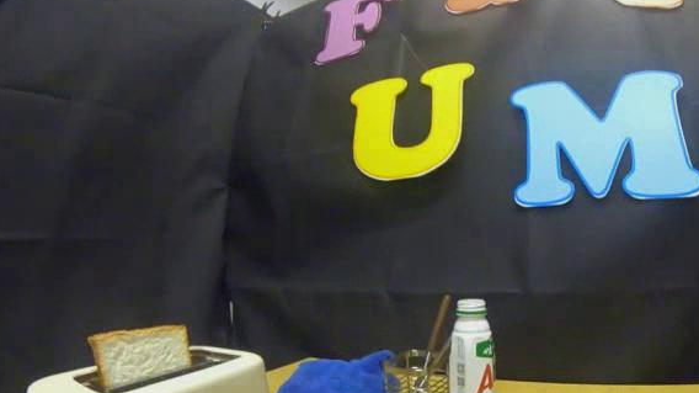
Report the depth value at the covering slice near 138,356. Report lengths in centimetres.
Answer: 29 centimetres, roughly.
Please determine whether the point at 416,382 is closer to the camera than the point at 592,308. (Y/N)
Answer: Y
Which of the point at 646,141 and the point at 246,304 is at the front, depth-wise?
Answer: the point at 646,141
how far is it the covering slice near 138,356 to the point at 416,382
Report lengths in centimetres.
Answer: Best guess: 37 centimetres.
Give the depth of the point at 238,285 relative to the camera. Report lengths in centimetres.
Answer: Roughly 114 centimetres from the viewpoint.
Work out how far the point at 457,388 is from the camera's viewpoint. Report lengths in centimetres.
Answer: 44 centimetres, roughly.
